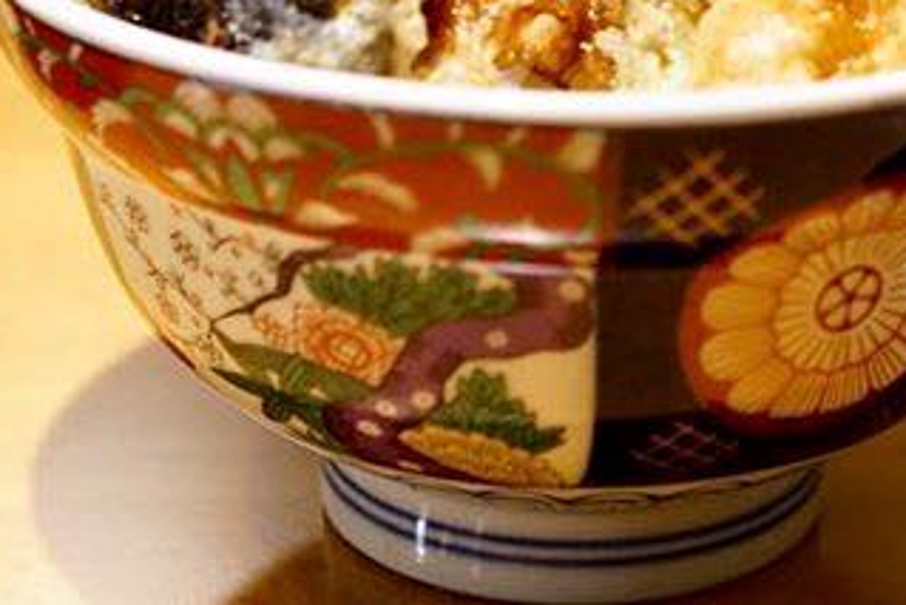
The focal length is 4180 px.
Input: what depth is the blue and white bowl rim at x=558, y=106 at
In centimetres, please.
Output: 48.8 centimetres
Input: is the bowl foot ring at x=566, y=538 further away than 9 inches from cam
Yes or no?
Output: yes
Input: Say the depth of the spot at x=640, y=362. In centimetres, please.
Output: 51.1 centimetres
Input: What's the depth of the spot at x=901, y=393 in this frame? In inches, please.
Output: 21.0 inches
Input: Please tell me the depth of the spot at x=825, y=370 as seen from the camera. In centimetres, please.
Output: 52.0 centimetres
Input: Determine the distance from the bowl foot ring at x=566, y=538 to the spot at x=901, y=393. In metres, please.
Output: 0.049 metres
